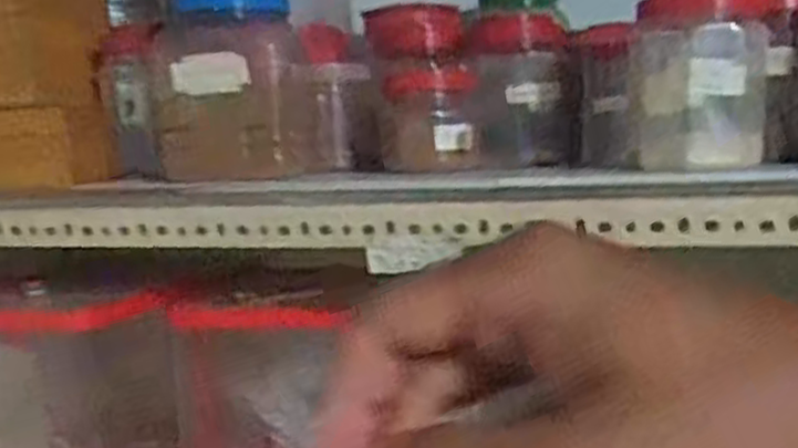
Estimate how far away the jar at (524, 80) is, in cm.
87.2
